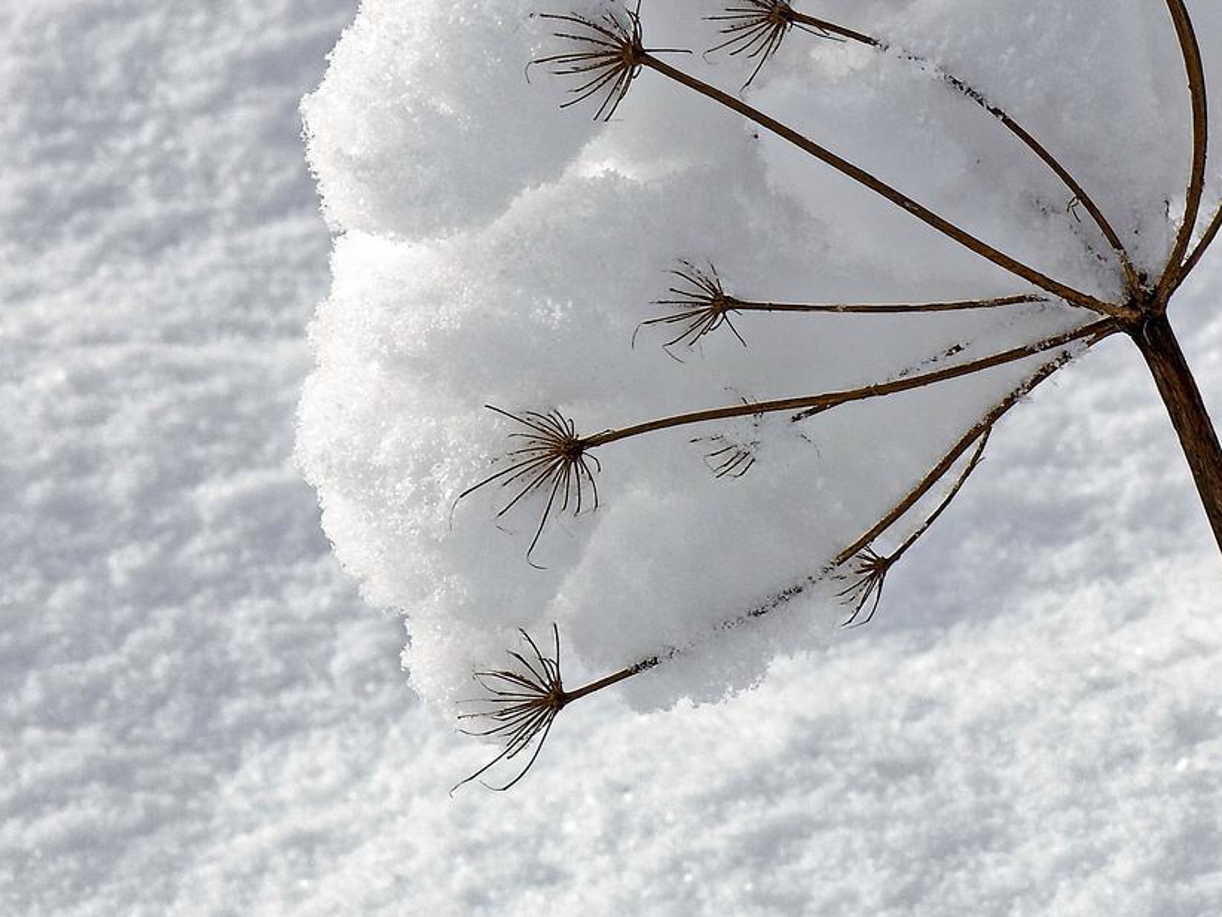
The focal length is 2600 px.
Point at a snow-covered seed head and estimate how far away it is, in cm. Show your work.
Position in the image: (518, 706)
Opposite edges: (486, 783), (553, 626)
Apparent size = √((553 - 486)² + (783 - 626)²) = 171 px
Physical size ≈ 1.9 cm
Distance = focal length × physical size / apparent size = 2600 × 1.9 / 171 = 28.9 cm
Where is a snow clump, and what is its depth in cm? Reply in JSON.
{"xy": [700, 198], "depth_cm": 28.9}
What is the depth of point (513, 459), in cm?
28.3
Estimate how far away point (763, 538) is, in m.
0.289
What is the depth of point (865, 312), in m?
0.285
